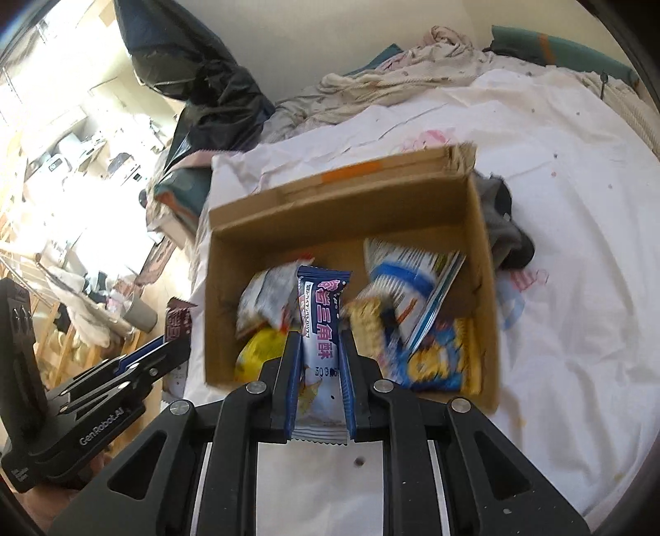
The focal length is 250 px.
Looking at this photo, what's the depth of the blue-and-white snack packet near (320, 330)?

~11.4 centimeters

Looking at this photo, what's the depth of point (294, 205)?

~23.0 centimeters

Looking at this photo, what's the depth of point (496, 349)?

~13.5 centimeters

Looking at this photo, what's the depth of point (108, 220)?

~194.4 centimeters

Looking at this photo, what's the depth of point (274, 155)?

~64.8 centimeters

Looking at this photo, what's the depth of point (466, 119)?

~41.3 centimeters

